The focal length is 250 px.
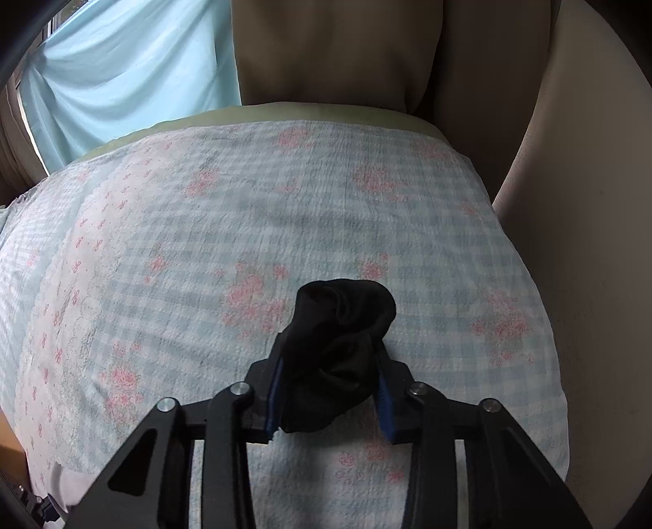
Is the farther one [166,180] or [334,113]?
[334,113]

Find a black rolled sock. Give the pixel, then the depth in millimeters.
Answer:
(338, 346), 97 millimeters

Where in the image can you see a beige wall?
(591, 244)

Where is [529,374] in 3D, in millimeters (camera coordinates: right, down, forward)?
(138, 65, 118)

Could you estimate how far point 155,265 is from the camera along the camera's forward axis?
0.175 m

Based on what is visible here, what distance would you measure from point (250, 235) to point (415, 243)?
12.7cm

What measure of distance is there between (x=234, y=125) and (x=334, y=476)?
419 millimetres

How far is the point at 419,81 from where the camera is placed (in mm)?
316

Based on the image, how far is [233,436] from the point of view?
56mm

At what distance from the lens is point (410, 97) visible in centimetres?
35.3

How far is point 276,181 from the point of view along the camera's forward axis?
0.225 meters

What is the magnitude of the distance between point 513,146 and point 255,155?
46.0 cm

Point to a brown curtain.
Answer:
(338,53)

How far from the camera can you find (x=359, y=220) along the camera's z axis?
0.634 feet

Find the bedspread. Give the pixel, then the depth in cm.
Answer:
(204, 244), 18.4 cm

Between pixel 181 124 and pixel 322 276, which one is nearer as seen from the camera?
pixel 322 276

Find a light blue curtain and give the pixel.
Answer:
(135,81)

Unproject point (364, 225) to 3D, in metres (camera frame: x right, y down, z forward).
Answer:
(0.030, -0.041, 0.190)

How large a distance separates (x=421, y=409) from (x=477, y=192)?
0.784 ft

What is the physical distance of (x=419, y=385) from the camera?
0.253 feet

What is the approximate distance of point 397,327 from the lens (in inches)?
5.75

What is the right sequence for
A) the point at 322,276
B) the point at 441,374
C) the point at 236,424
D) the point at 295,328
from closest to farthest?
the point at 236,424 → the point at 295,328 → the point at 441,374 → the point at 322,276
